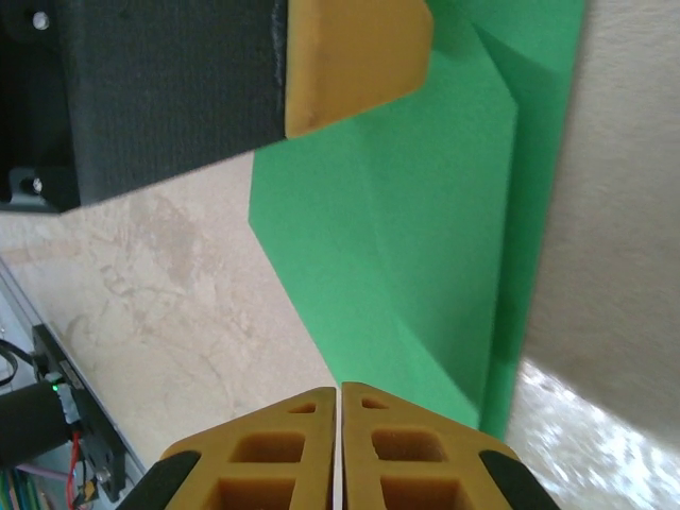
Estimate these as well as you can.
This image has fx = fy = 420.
The camera sees pixel (653, 102) at a depth of 0.077 metres.
From where the picture was taken, pixel (673, 292) is about 0.080 metres away.
Looking through the camera, pixel (448, 237) is about 0.109 metres away.
The picture puts pixel (473, 464) at a depth of 0.060 metres.
